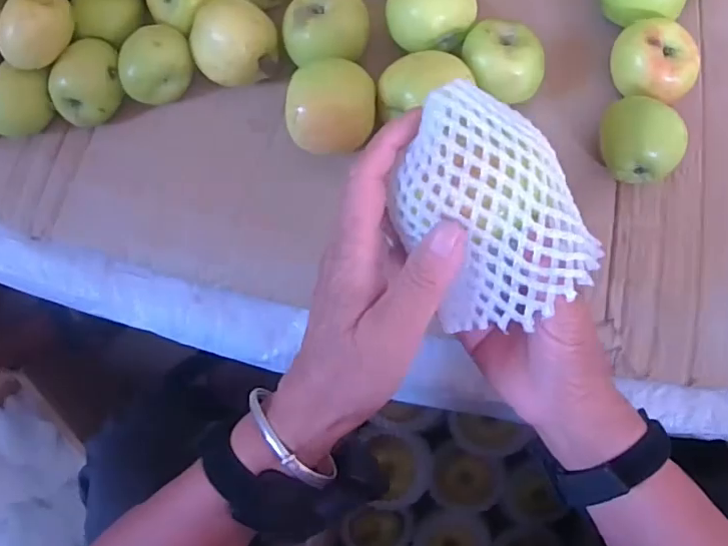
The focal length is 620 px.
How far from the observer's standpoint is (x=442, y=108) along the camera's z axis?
0.819 ft

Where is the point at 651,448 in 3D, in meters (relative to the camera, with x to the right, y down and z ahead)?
(0.147, 0.097, 0.289)

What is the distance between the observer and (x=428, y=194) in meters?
0.254

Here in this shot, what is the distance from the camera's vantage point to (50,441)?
0.574 meters

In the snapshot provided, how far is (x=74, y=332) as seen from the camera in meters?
0.780

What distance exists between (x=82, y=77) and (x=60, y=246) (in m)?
0.123

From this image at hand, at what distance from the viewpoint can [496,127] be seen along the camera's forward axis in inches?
9.79

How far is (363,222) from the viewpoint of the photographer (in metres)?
0.265

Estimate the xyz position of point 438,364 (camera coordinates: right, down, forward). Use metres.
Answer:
(0.046, 0.058, 0.383)

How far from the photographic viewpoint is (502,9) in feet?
1.390

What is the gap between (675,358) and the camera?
365 mm

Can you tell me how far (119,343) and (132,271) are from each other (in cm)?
46.3

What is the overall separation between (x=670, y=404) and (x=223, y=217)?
1.062ft

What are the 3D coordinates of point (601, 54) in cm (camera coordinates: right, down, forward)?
(17.8, -16.0, 41.5)

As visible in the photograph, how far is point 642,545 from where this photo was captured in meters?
0.288

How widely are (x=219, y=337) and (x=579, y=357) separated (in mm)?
237
